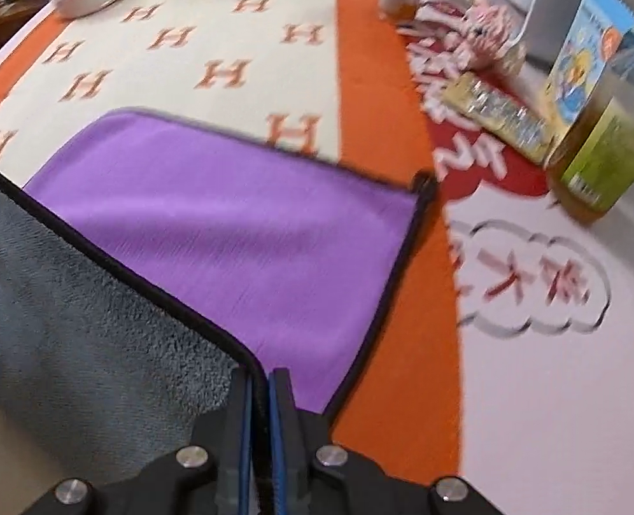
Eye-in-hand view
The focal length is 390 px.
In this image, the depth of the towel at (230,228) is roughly 9.5 inches.
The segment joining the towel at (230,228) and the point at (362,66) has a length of 9.3 inches.
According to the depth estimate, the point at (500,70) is 14.8 inches from the camera.
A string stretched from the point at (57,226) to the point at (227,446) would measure 5.1 inches.
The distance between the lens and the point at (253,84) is 13.0 inches.
